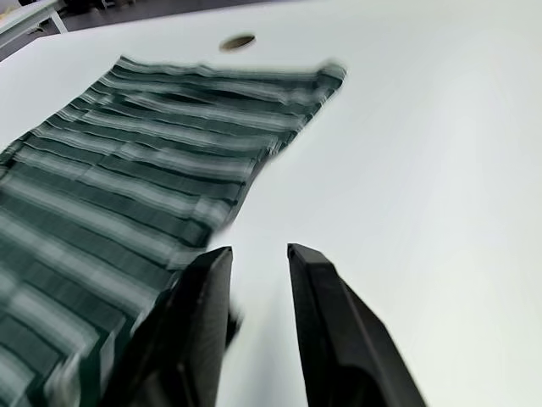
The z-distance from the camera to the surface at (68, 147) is 29 centimeters.
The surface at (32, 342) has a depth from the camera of 16 centimeters.
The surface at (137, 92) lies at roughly 34 centimeters from the camera.
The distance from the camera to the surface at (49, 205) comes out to 23 centimeters.
